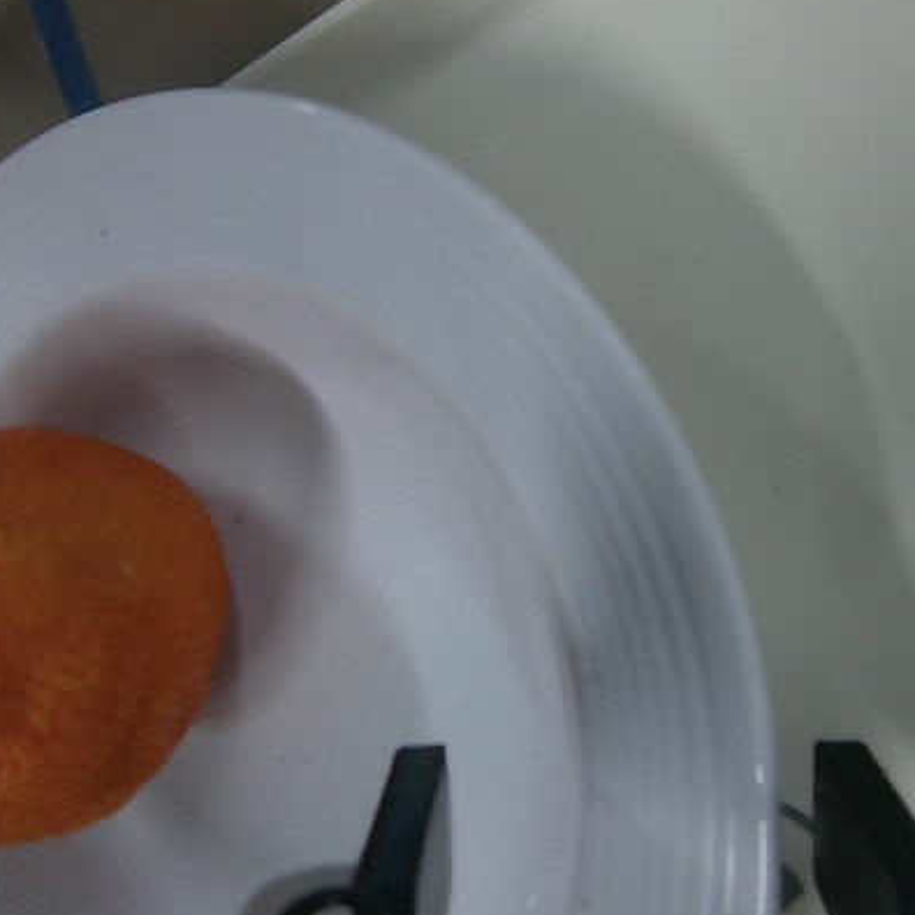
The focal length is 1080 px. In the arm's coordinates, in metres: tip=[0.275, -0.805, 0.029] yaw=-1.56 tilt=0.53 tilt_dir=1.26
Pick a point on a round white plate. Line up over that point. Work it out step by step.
Round white plate: at (237, 286)
Spot straight below the gripper: (628, 800)
Offset right in the picture ≈ -0.076 m
Offset up in the picture ≈ 0.084 m
Picture right, in the arm's axes = (cos(yaw), sin(yaw)) = (cos(-1.56), sin(-1.56)) = (0.011, -1.000)
Picture up, in the arm's axes = (-sin(yaw), cos(yaw)) = (1.000, 0.011)
Move = offset right × picture right + offset up × picture up = -0.076 × (0.011, -1.000) + 0.084 × (1.000, 0.011) = (0.083, 0.077) m
Goal = tip + move = (0.275, -0.805) + (0.083, 0.077) = (0.358, -0.728) m
Length of the move = √(0.083² + 0.077²) = 0.113 m
Lined up before moving (within 0.02 m)? 0.113 ≥ 0.02, so no
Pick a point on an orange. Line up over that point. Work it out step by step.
Orange: at (17, 587)
Spot straight below the gripper: (628, 800)
Offset right in the picture ≈ -0.097 m
Offset up in the picture ≈ 0.031 m
Picture right, in the arm's axes = (cos(yaw), sin(yaw)) = (cos(-1.56), sin(-1.56)) = (0.011, -1.000)
Picture up, in the arm's axes = (-sin(yaw), cos(yaw)) = (1.000, 0.011)
Move = offset right × picture right + offset up × picture up = -0.097 × (0.011, -1.000) + 0.031 × (1.000, 0.011) = (0.030, 0.097) m
Goal = tip + move = (0.275, -0.805) + (0.030, 0.097) = (0.305, -0.708) m
Length of the move = √(0.030² + 0.097²) = 0.102 m
Lined up before moving (within 0.02 m)? 0.102 ≥ 0.02, so no
